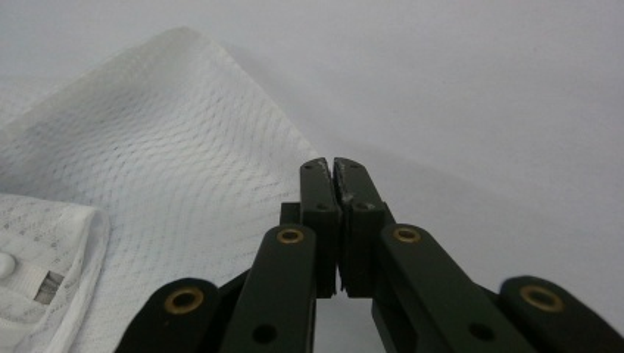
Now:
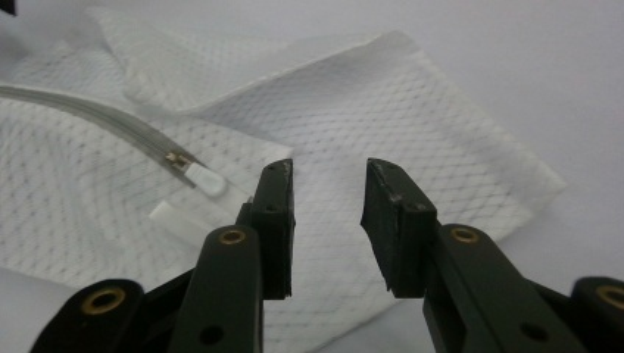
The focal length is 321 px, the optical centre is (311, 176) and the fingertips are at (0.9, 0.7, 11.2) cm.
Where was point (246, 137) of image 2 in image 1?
[36, 202]
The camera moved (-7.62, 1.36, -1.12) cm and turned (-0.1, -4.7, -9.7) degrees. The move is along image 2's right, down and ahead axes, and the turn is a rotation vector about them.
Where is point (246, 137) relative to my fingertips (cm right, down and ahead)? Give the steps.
Match in image 1: (36, 202)
Lens distortion: small
Corrected for the turn = (36, 202) rotated by (0.1, 4.7, 9.7) degrees = (78, 158)
Shift in x = 78 - 246 = -168 px
Pixels from centre = 78 - 311 = -233 px
Depth = (focal length * move right - pixels from centre * move ahead) / shift = (321 * (-7.62) - (-233) * (-1.12)) / (-168) = (-2446.02 - 260.96) / (-168) = -2706.98 / (-168) = 16.1 cm
Right of the camera = (x - centre x) * depth / focal length = (246 - 311) * 16.1 / 321 = -3.3 cm
Down from the camera = (y - centre y) * depth / focal length = (137 - 176) * 16.1 / 321 = -2.0 cm
From the fingertips = (right, down, depth) - fingertips = (-3.3, -2.0, 16.1) - (0.9, 0.7, 11.2) = (-4.2, -2.7, 4.9) cm
Between the fingers? no
